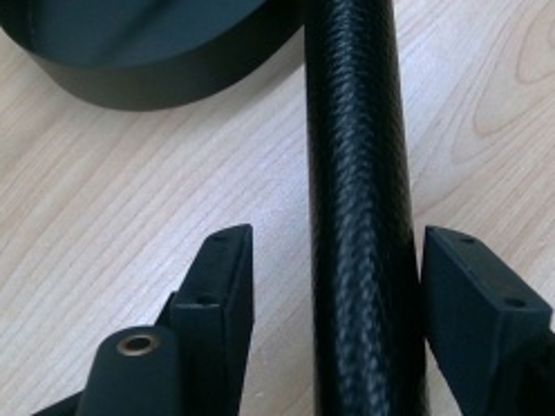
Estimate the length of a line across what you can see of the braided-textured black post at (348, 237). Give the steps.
True span ≈ 2.1 cm
Opposite edges: (313, 239), (411, 234)
Apparent span = sqrt((411 - 313)^2 + (239 - 234)^2) = 98 px
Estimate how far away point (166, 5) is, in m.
0.238
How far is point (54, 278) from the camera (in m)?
0.201
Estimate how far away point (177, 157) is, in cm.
21.0
